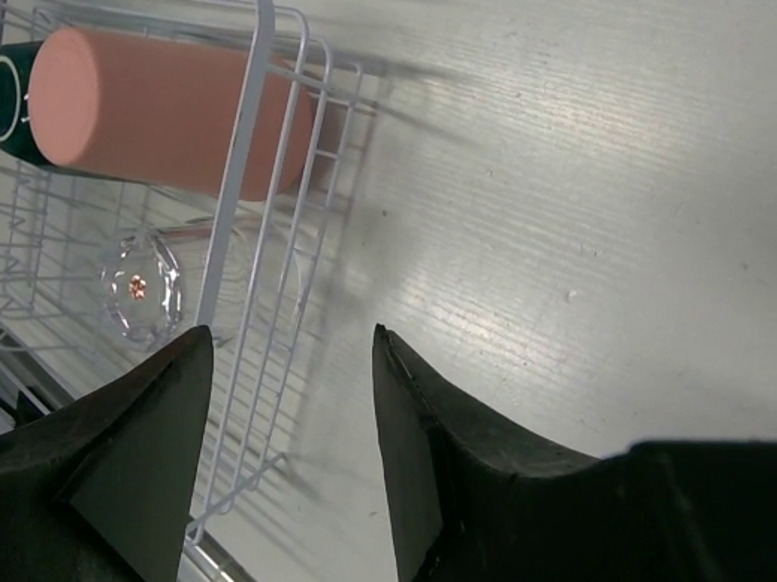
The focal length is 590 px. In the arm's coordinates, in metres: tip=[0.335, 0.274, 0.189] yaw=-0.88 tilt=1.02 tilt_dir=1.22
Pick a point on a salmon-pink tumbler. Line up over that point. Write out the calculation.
Salmon-pink tumbler: at (138, 108)
Going straight down, the gripper lands at: (532, 293)
Error right in the picture ≈ -0.124 m
Error up in the picture ≈ 0.084 m
Picture right, in the arm's axes = (cos(yaw), sin(yaw)) = (cos(-0.88), sin(-0.88)) = (0.637, -0.771)
Picture up, in the arm's axes = (-sin(yaw), cos(yaw)) = (0.771, 0.637)
Move = error right * picture right + error up * picture up = -0.124 * (0.637, -0.771) + 0.084 * (0.771, 0.637) = (-0.014, 0.149) m
Goal = tip + move = (0.335, 0.274) + (-0.014, 0.149) = (0.321, 0.423) m
Length of the move = sqrt((-0.014)^2 + 0.149^2) = 0.150 m
Already lined up (within 0.02 m)? 0.150 >= 0.02, so no
